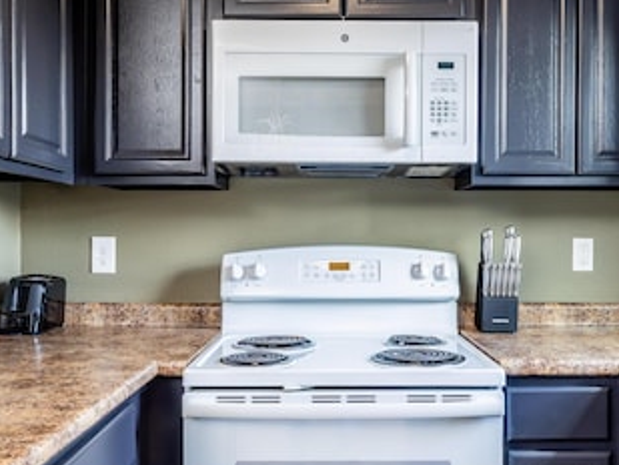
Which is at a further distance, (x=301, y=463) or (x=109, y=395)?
(x=301, y=463)

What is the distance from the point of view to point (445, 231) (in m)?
2.36

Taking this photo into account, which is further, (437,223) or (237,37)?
(437,223)

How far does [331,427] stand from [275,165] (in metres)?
0.81

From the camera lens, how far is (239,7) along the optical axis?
203 centimetres

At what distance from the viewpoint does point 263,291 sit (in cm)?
219

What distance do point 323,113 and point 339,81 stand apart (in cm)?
11

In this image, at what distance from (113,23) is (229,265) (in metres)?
0.81

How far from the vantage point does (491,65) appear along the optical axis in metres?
2.01

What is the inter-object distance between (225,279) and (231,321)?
0.14 metres

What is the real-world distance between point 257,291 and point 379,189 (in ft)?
1.85

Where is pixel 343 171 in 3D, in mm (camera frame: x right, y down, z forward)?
(112, -196, 2191)

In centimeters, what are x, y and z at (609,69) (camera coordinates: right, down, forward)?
(91, -49, 203)

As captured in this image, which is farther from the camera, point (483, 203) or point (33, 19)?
point (483, 203)

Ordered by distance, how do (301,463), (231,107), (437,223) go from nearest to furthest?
(301,463) < (231,107) < (437,223)

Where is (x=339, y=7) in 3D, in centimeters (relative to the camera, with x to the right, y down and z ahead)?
(9, -67, 202)

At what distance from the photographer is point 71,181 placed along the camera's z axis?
203 cm

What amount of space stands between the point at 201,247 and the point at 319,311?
49 centimetres

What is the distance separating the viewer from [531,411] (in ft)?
5.48

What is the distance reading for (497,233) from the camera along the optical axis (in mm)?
2354

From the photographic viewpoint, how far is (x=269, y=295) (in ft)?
7.17

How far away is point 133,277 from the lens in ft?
7.85

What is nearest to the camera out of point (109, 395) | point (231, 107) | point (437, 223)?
point (109, 395)
